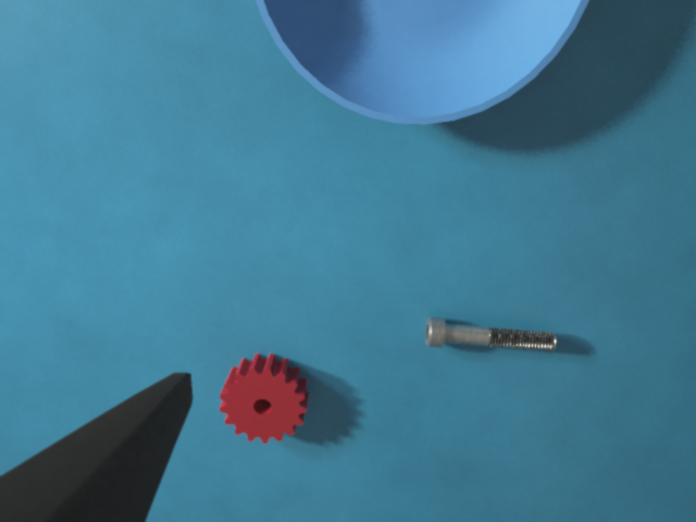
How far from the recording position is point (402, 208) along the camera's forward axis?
289 mm

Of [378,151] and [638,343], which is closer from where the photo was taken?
[378,151]

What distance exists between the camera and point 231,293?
1.004 ft

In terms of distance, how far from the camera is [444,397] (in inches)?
12.77

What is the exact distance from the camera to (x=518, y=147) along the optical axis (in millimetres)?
278

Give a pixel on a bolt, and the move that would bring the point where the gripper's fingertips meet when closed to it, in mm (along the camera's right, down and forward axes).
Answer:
(486, 336), offset (49, 11, 175)

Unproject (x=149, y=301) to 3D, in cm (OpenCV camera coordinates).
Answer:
(-10.5, 2.2, 30.9)

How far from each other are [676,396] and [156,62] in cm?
32.0

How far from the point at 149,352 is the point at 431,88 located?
201 millimetres

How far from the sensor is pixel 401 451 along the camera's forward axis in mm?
337

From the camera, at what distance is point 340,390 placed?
0.32 metres

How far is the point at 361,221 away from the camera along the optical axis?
0.956 ft

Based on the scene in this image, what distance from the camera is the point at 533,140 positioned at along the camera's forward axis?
276 millimetres

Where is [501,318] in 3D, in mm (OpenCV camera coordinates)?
(81, 30, 307)

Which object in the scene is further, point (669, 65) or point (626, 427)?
point (626, 427)

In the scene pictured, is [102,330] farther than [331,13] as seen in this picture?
Yes

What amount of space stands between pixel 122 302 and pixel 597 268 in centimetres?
24.7

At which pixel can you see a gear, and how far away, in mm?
(268, 386), 305 mm

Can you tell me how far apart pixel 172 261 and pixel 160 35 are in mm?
109
